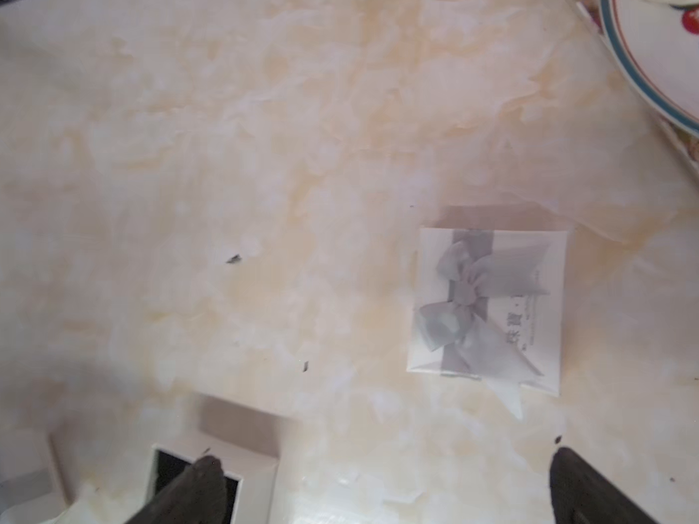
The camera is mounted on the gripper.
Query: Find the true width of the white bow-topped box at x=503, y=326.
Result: 72 mm
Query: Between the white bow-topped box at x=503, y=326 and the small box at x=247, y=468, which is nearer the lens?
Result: The white bow-topped box
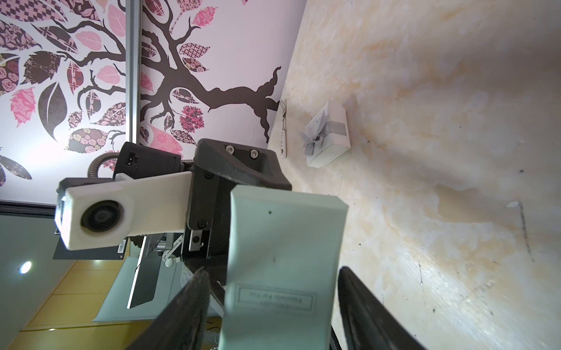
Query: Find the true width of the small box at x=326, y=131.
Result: 70 mm
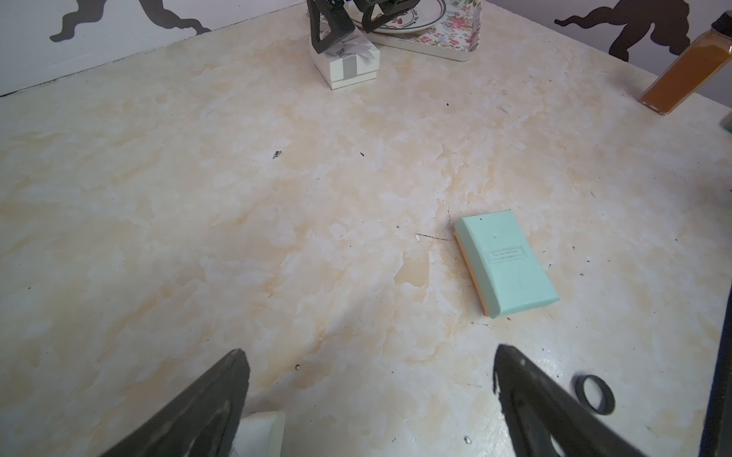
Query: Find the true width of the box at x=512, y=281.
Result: 53 mm
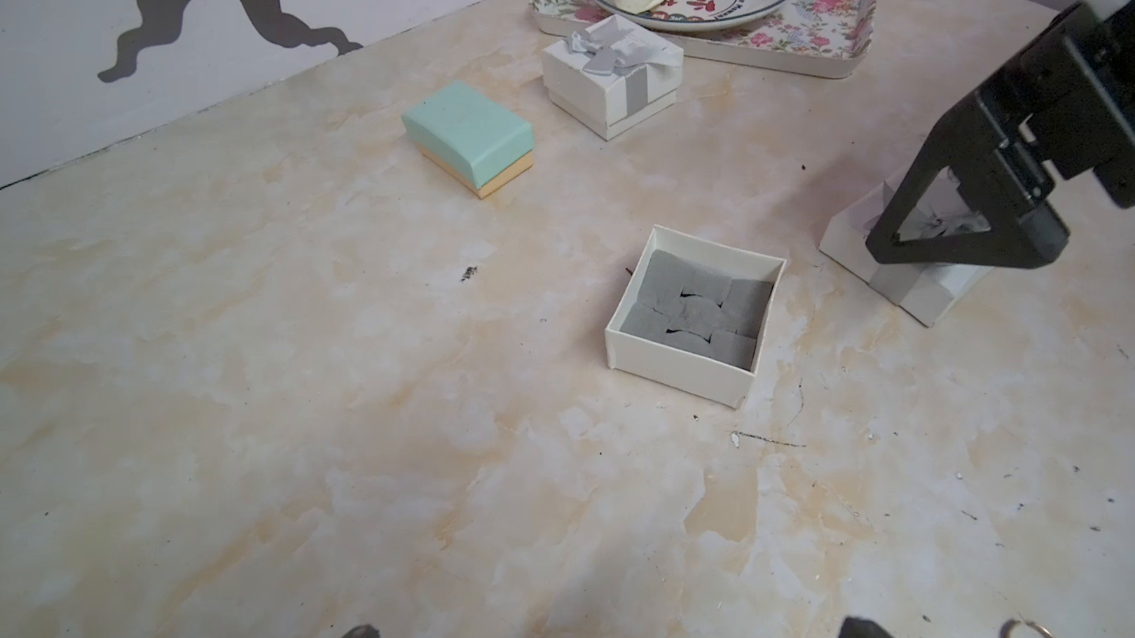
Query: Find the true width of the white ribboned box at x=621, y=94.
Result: 92 mm
